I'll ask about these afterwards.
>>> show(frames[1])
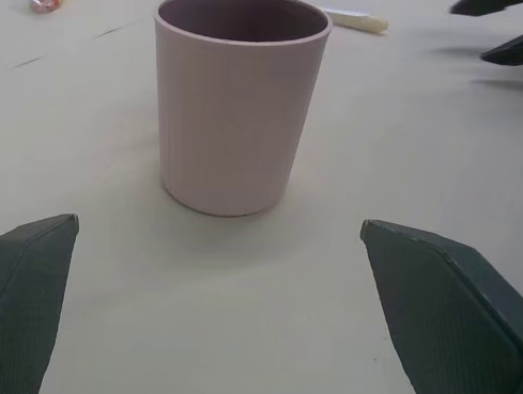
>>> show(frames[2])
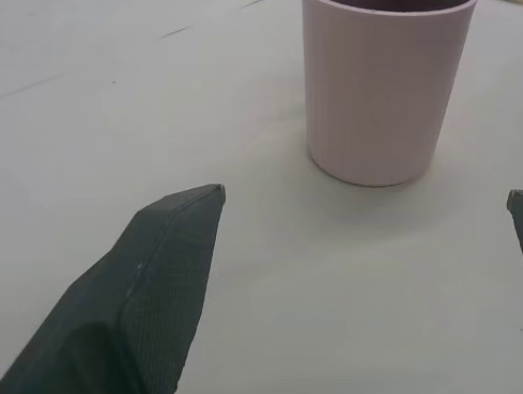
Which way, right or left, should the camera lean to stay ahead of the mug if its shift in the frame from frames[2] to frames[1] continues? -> left
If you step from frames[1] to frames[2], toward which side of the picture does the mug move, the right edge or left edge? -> right edge
